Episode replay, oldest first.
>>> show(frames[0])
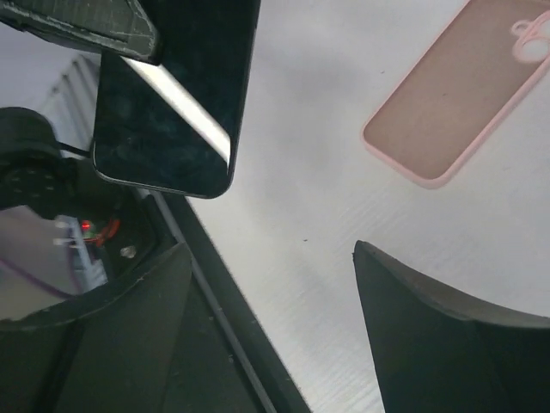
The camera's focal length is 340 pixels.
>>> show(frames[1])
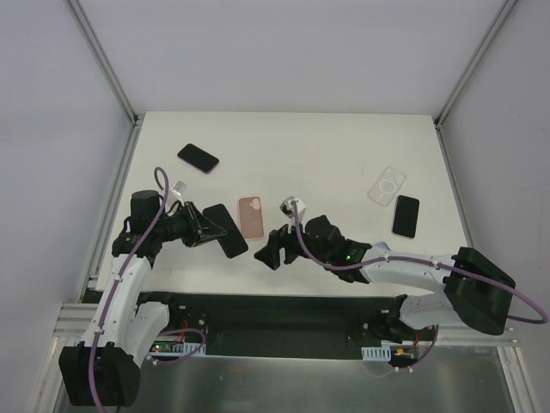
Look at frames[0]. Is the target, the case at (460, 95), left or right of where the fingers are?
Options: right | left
right
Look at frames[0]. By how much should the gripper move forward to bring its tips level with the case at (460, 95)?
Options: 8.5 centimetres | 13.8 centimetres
13.8 centimetres
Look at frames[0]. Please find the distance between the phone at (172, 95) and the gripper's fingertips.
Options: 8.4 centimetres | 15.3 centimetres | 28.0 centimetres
8.4 centimetres
